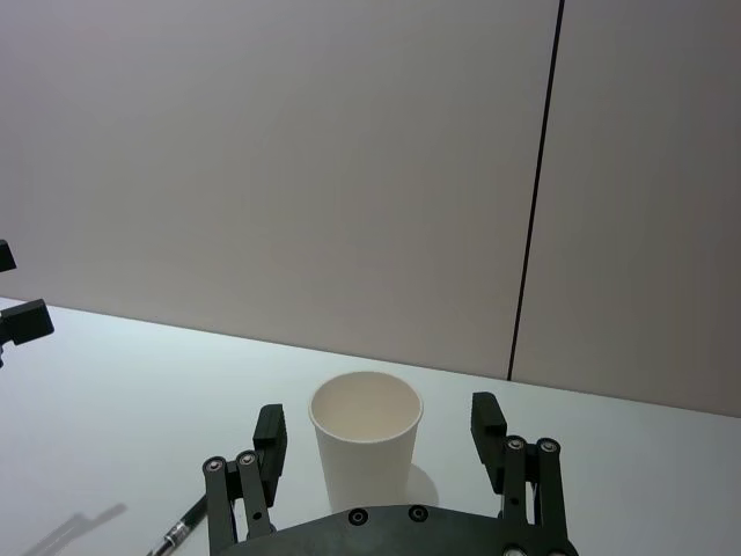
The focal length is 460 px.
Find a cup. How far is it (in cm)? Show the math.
Pixel: (365, 445)
Edge pixels: (317, 445), (416, 432)
Size in pixels = sqrt((416 - 317)^2 + (445 - 432)^2) = 100 px
True size: about 8.1 cm
Distance = focal length * true size / size in pixels = 460 * 8.1 / 100 = 37.3 cm
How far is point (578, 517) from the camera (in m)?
0.43
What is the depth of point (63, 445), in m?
0.52
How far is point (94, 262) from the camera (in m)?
0.72
